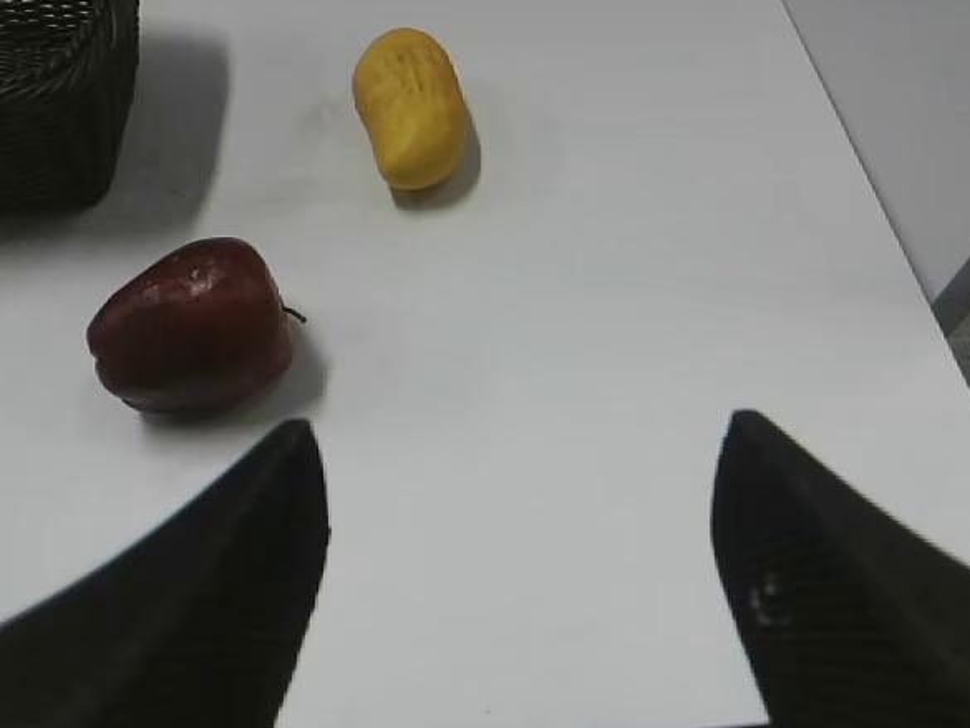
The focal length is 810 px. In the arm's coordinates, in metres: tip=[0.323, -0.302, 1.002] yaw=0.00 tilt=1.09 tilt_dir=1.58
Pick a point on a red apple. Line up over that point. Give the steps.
Red apple: at (188, 327)
Going straight down, the gripper lands: below the picture
Error right in the picture ≈ -0.137 m
Error up in the picture ≈ 0.150 m
Picture right, in the arm's axes = (cos(yaw), sin(yaw)) = (cos(0.00), sin(0.00)) = (1.000, 0.000)
Picture up, in the arm's axes = (-sin(yaw), cos(yaw)) = (0.000, 1.000)
Move = error right × picture right + error up × picture up = -0.137 × (1.000, 0.000) + 0.150 × (0.000, 1.000) = (-0.137, 0.150) m
Target = tip + move = (0.323, -0.302) + (-0.137, 0.150) = (0.186, -0.152) m
Distance to move = √((-0.137)² + 0.150²) = 0.203 m
Lined up to begin with (within 0.02 m)? 0.203 ≥ 0.02, so no
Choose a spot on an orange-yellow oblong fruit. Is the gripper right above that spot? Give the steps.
Orange-yellow oblong fruit: at (410, 105)
Going straight down, the gripper lands: below the picture
Error right in the picture ≈ -0.060 m
Error up in the picture ≈ 0.307 m
Picture right, in the arm's axes = (cos(yaw), sin(yaw)) = (cos(0.00), sin(0.00)) = (1.000, 0.000)
Picture up, in the arm's axes = (-sin(yaw), cos(yaw)) = (0.000, 1.000)
Move = error right × picture right + error up × picture up = -0.060 × (1.000, 0.000) + 0.307 × (0.000, 1.000) = (-0.060, 0.307) m
Target = tip + move = (0.323, -0.302) + (-0.060, 0.307) = (0.263, 0.005) m
Distance to move = √((-0.060)² + 0.307²) = 0.313 m
Lined up (within 0.02 m)? 0.313 ≥ 0.02, so no
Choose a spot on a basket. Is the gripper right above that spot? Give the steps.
Basket: at (65, 77)
Going straight down, the gripper lands: below the picture
Error right in the picture ≈ -0.203 m
Error up in the picture ≈ 0.260 m
Picture right, in the arm's axes = (cos(yaw), sin(yaw)) = (cos(0.00), sin(0.00)) = (1.000, 0.000)
Picture up, in the arm's axes = (-sin(yaw), cos(yaw)) = (0.000, 1.000)
Move = error right × picture right + error up × picture up = -0.203 × (1.000, 0.000) + 0.260 × (0.000, 1.000) = (-0.203, 0.260) m
Target = tip + move = (0.323, -0.302) + (-0.203, 0.260) = (0.120, -0.042) m
Distance to move = √((-0.203)² + 0.260²) = 0.330 m
Lined up (within 0.02 m)? 0.330 ≥ 0.02, so no
